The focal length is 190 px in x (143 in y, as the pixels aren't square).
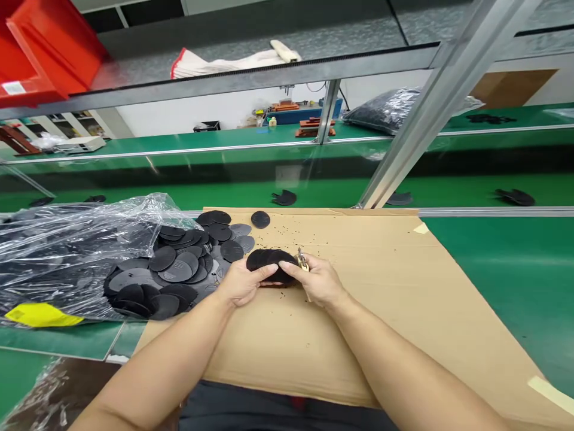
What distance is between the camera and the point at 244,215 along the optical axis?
1.690 feet

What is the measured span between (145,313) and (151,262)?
0.374 feet

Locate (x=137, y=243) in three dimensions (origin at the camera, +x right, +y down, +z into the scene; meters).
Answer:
(-0.305, 0.077, 0.327)

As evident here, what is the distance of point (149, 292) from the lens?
291 mm

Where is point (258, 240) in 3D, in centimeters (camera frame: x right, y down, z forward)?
(-7.3, 8.2, 45.8)

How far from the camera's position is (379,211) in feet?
1.75

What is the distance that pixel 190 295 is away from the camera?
1.041 feet

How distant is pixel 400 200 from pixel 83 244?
0.75m

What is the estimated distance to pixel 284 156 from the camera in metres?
1.69

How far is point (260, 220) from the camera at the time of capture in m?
0.50

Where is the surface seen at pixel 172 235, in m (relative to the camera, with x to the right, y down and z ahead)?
(-0.268, 0.064, 0.395)

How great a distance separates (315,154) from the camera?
1041 mm

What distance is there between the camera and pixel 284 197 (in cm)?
59.3

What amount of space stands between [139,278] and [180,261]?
0.09 metres

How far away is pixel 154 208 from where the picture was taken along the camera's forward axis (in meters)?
0.34
